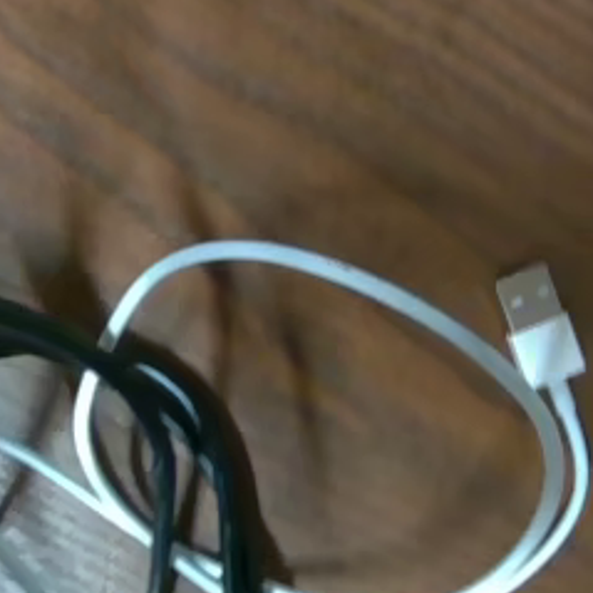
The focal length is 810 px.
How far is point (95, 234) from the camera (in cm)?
18.1
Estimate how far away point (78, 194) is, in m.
0.180
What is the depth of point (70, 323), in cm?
17.9
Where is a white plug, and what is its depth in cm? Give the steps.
Position in the image: (542, 338)
Opposite edges: (516, 275), (559, 383)
Apparent size = √((559 - 516)² + (383 - 275)²) = 116 px
True size ≈ 2.6 cm
Distance = focal length · true size / apparent size = 810 · 2.6 / 116 = 18.2 cm
